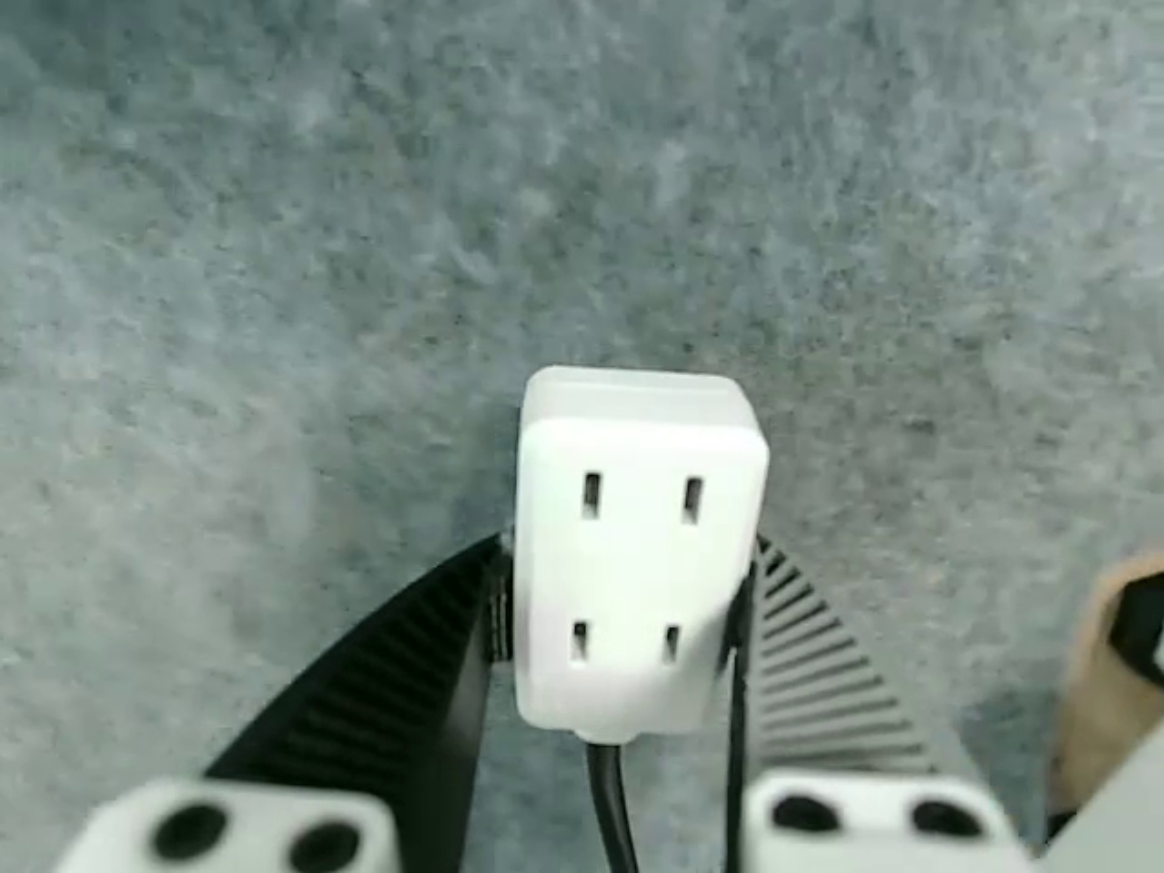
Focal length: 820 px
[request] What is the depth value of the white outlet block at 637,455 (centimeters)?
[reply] About 10.6 cm.
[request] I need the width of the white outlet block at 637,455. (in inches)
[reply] Around 1.3 in across.
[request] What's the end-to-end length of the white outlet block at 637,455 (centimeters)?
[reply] 5.7 cm end to end.
